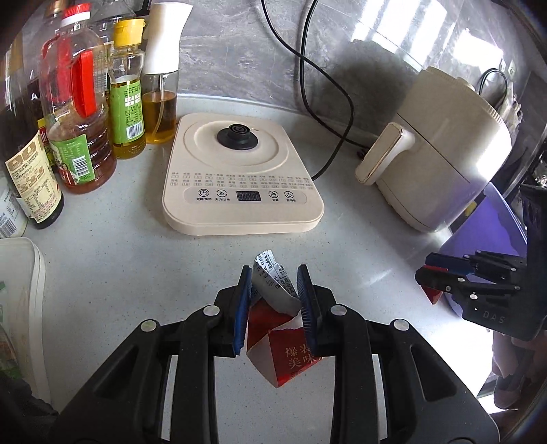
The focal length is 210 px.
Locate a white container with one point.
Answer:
[31, 290]

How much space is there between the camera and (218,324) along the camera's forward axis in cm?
7.1

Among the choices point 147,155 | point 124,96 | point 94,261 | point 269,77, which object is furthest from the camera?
point 269,77

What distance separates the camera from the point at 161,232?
18.2 cm

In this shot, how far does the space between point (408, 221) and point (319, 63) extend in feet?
0.99

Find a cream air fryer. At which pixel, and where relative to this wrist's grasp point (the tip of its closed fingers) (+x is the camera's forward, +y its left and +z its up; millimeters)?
(441, 150), offset (85, -241, 133)

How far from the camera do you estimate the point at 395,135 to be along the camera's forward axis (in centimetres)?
23.7

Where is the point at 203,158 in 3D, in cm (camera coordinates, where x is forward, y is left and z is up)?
(22.3, 7.9, 6.8)

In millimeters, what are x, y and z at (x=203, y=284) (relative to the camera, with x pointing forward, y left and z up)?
(165, 59, -55)

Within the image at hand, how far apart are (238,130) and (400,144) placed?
0.22 meters

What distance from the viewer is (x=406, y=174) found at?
10.97 inches

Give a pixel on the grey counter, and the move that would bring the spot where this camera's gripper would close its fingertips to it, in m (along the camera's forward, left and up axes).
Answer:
(137, 273), offset (0.019, 0.116, -0.012)

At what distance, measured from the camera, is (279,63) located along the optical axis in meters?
0.27

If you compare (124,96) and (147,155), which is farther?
(147,155)

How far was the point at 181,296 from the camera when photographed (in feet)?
0.50

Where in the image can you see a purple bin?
[485, 232]

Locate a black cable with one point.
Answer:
(341, 89)

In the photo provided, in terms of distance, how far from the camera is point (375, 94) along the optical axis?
0.33 meters

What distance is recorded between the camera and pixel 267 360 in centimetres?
9.1

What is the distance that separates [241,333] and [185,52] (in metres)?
0.35

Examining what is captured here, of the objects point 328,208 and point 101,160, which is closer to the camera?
point 101,160

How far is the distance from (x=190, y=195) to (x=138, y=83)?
6.33 inches
